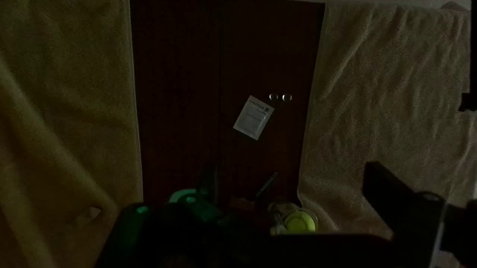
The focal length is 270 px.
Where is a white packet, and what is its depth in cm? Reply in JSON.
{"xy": [253, 117], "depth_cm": 59.5}
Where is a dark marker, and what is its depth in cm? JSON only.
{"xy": [266, 184], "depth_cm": 63.5}
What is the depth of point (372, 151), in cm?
68.2
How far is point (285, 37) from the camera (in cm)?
57.4
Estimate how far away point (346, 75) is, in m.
0.621
